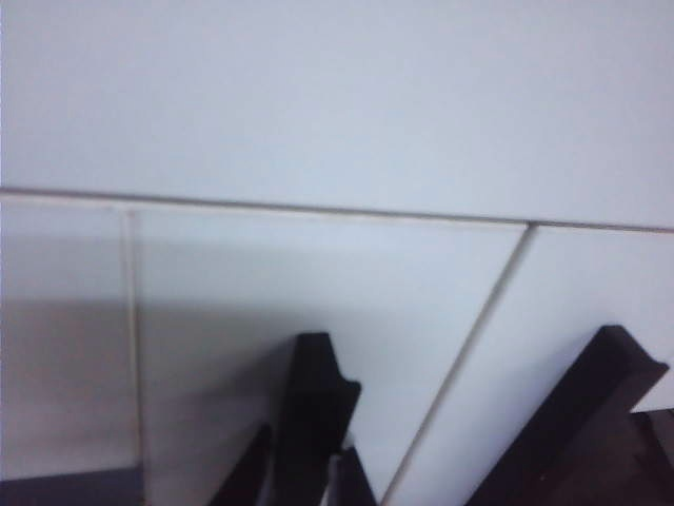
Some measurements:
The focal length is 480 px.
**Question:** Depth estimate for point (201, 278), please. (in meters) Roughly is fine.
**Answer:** 0.08 m

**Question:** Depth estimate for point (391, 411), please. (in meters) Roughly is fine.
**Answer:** 0.12 m

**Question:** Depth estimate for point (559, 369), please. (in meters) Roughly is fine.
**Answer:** 0.12 m

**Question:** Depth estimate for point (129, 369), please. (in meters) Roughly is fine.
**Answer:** 0.09 m

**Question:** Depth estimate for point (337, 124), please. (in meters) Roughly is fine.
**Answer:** 0.07 m

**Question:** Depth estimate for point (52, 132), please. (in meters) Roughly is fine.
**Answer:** 0.06 m

